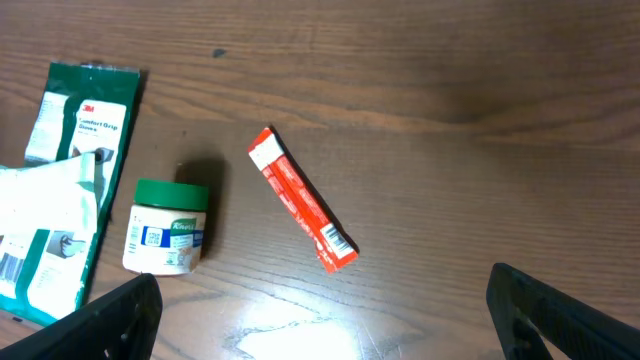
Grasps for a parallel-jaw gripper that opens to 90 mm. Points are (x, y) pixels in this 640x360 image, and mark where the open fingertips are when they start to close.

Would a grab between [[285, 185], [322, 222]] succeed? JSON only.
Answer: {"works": false, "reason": "too_narrow"}

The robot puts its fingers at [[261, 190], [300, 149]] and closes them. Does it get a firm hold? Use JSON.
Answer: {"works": true}

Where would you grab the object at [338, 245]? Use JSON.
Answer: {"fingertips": [[279, 211], [319, 182]]}

